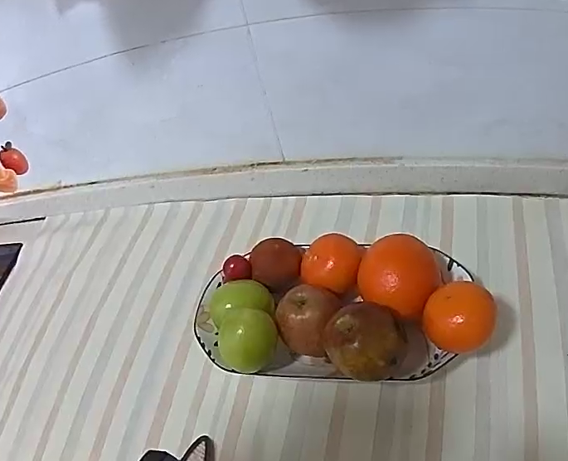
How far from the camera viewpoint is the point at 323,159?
615 mm

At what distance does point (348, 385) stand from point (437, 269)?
0.426ft

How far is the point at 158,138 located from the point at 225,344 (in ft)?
1.072

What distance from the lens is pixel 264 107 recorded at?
0.579m

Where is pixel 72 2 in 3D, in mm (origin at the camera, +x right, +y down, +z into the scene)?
(-255, -267, 520)

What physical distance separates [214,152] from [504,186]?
357 mm

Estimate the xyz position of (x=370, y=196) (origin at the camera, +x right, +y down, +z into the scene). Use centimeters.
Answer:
(10.3, -4.2, 61.5)

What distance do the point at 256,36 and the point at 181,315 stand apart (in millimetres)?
306

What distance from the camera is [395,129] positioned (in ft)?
1.842

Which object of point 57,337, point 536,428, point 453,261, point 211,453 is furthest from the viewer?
point 57,337

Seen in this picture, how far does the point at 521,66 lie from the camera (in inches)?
18.19

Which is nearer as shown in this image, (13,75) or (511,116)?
(511,116)

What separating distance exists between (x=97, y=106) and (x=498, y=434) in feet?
1.941

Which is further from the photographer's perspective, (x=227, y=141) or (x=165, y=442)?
(x=227, y=141)

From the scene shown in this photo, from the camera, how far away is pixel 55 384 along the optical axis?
1.741 feet

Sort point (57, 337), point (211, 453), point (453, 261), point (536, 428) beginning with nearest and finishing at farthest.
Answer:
point (536, 428) → point (211, 453) → point (453, 261) → point (57, 337)

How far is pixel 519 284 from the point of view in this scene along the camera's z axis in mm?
468

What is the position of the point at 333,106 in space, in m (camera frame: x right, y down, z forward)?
(0.051, -0.138, 0.559)

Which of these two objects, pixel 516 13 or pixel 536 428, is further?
pixel 516 13

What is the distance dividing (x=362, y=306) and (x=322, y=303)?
4.4 cm

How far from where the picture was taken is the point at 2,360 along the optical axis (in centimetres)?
58.2

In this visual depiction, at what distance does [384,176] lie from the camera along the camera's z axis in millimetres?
595

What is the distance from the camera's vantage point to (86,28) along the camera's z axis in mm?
543
